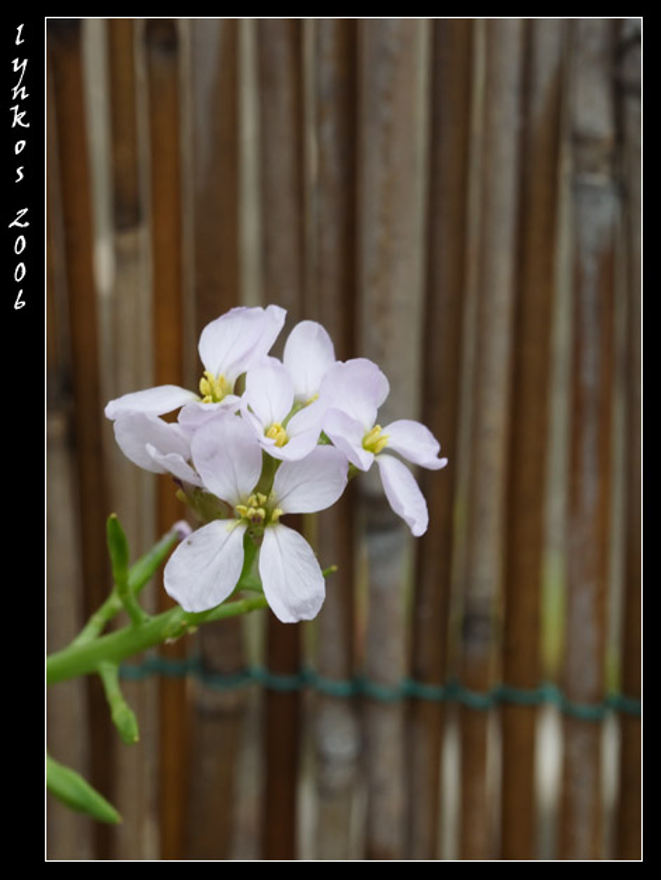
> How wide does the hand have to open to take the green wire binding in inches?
Best guess: 0.1 inches.
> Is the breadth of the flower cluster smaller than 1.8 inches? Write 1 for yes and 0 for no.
1
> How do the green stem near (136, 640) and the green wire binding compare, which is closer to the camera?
The closer one is the green stem.
